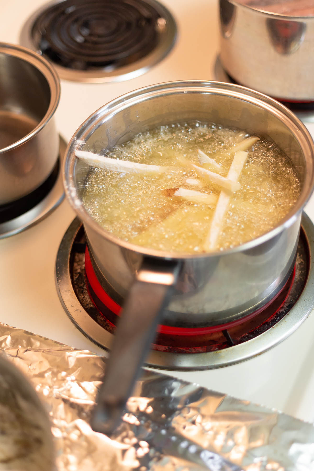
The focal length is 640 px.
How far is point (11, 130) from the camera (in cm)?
71.7
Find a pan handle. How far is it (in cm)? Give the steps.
Location: (133, 339)
Endpoints: (100, 431), (162, 260)
Apparent size = √((162 - 100)² + (431 - 260)²) = 182 px
Real size ≈ 12.7 cm
Distance = focal length × real size / apparent size = 640 × 12.7 / 182 = 44.7 cm
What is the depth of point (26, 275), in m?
0.606
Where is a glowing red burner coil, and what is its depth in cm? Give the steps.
Location: (171, 329)
Endpoints: (91, 296), (273, 314)
Apparent size = √((273 - 91)² + (314 - 296)²) = 183 px
Real size ≈ 16.1 cm
Distance = focal length × real size / apparent size = 640 × 16.1 / 183 = 56.3 cm
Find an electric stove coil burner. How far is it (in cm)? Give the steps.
Location: (193, 334)
Endpoints: (99, 311), (282, 317)
Apparent size = √((282 - 99)² + (317 - 311)²) = 183 px
Real size ≈ 15.9 cm
Distance = focal length × real size / apparent size = 640 × 15.9 / 183 = 55.6 cm
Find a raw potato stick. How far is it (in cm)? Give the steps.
Location: (224, 200)
Endpoints: (206, 250), (242, 150)
Apparent size = √((242 - 206)² + (250 - 150)²) = 106 px
Real size ≈ 9.0 cm
Distance = focal length × real size / apparent size = 640 × 9.0 / 106 = 54.3 cm
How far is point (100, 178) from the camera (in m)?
0.598
